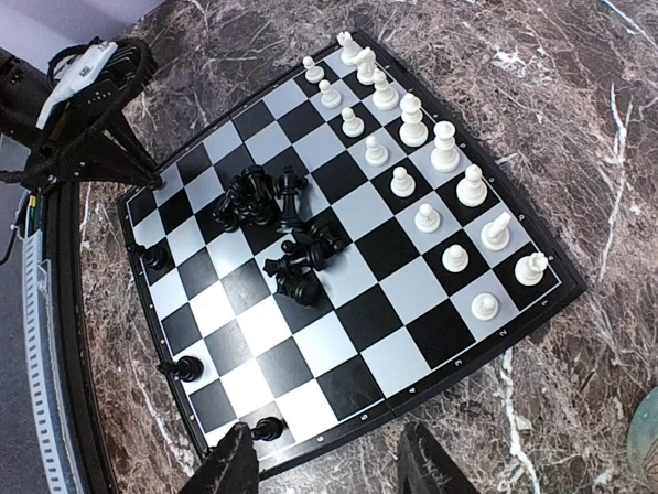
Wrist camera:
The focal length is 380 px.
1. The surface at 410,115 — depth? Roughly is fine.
23 centimetres.
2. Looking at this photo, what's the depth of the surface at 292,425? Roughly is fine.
22 centimetres.
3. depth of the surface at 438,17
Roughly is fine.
30 centimetres.
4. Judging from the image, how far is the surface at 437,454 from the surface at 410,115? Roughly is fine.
20 centimetres.
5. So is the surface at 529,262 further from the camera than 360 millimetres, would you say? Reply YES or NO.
NO.
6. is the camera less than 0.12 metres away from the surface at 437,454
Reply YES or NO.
YES.
